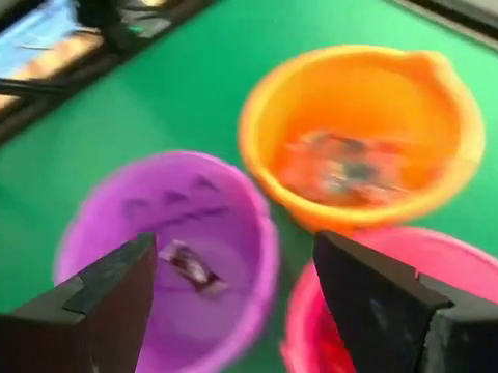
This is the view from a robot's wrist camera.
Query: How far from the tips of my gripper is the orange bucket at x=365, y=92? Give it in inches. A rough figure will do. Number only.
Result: 11
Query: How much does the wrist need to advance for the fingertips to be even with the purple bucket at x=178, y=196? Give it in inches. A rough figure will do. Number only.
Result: 9
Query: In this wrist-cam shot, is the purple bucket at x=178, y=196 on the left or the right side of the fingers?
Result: left
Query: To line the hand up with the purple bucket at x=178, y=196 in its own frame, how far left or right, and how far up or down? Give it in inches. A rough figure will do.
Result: left by 2, down by 3
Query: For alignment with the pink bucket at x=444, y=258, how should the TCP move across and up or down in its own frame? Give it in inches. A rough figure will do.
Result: right by 6, down by 3
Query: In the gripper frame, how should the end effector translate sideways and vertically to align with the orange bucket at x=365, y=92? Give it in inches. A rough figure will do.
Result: right by 5, up by 1
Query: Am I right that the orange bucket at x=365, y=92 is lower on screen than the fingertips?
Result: no
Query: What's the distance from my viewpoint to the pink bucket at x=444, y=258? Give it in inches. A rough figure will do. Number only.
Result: 9
